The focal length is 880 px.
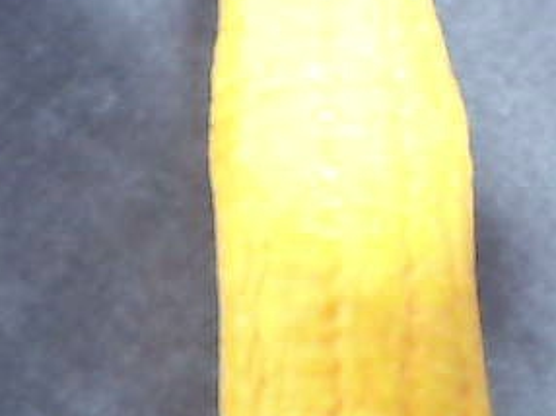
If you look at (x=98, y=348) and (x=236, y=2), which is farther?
(x=98, y=348)

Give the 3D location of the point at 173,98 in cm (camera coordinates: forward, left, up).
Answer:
(16.2, 1.8, 1.9)

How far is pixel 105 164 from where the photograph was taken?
6.33 inches

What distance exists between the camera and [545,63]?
16.0 cm

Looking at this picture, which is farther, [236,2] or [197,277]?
[197,277]

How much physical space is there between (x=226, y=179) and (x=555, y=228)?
0.065 meters

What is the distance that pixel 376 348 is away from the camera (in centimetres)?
10.9

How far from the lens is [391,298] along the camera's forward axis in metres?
0.112

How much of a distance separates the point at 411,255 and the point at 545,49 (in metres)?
0.066

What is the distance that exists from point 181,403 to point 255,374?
44 mm

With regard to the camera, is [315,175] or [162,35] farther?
[162,35]

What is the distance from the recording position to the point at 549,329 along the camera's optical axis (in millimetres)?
152

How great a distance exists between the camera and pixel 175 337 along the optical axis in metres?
0.156

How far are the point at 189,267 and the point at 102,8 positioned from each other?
0.049m

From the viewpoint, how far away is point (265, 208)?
119mm

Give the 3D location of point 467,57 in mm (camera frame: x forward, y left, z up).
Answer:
(161, -34, 27)

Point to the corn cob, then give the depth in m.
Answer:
[343, 261], 0.113 m

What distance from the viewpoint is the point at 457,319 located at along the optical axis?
11.5 cm
